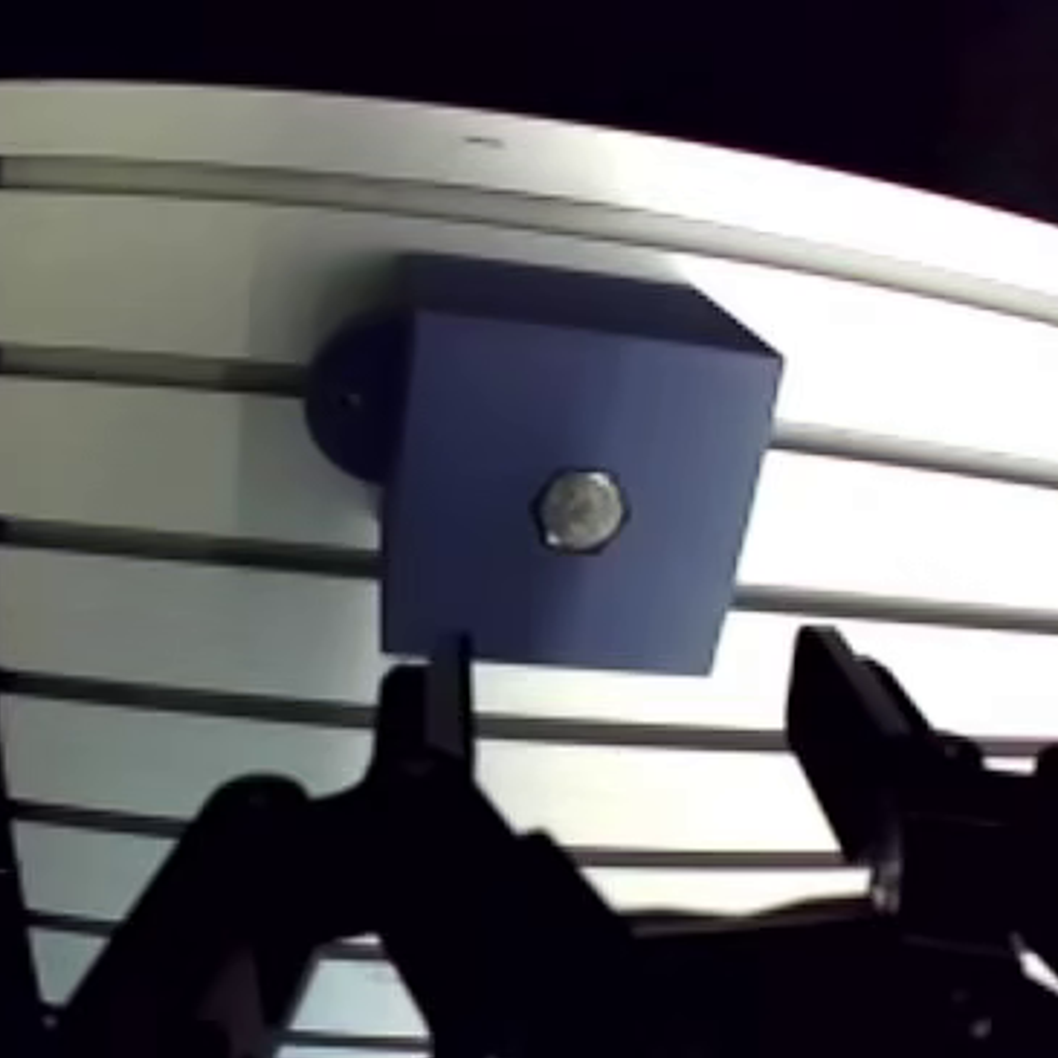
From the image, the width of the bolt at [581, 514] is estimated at 18 millimeters.
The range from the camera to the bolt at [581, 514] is 225 millimeters.
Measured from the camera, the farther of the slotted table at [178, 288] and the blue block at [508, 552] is the slotted table.
